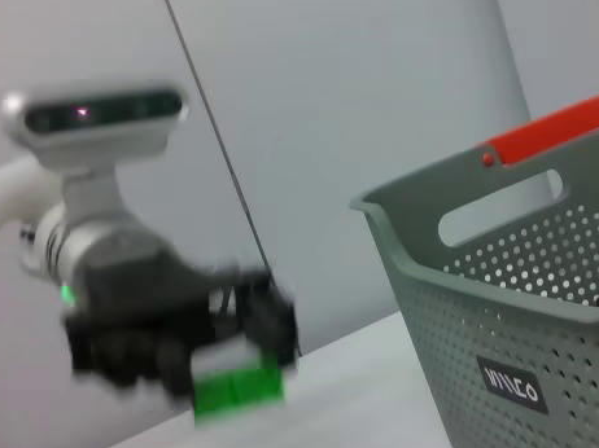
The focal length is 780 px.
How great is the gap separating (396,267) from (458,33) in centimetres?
52.0

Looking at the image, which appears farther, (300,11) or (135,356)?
(300,11)

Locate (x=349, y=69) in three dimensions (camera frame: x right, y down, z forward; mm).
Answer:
(56, -175, 886)

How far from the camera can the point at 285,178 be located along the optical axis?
88.2 centimetres

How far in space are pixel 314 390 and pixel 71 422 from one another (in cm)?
26.7

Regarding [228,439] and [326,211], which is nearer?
[228,439]

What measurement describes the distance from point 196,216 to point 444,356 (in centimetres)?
44.2

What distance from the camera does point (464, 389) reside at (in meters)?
0.46

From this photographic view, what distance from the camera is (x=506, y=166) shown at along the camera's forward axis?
58.9 cm

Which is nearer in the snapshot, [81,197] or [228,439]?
[81,197]

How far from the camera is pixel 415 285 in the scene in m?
0.47

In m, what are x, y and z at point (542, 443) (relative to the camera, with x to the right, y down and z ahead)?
(0.122, 0.111, 0.390)

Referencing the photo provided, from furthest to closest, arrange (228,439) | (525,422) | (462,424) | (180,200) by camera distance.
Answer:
(180,200) > (228,439) > (462,424) > (525,422)

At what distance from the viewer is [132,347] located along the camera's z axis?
1.454 feet

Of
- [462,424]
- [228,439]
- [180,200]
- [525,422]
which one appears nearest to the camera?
[525,422]

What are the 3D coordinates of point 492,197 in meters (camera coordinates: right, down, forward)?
(0.233, -0.032, 0.940)

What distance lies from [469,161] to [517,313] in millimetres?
241

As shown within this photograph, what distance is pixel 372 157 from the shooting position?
0.91m

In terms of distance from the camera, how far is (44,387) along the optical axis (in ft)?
2.72

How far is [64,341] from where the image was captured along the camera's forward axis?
2.713ft

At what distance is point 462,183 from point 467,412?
0.587 ft

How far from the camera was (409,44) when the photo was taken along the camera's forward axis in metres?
0.90

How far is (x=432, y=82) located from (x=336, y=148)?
0.462ft
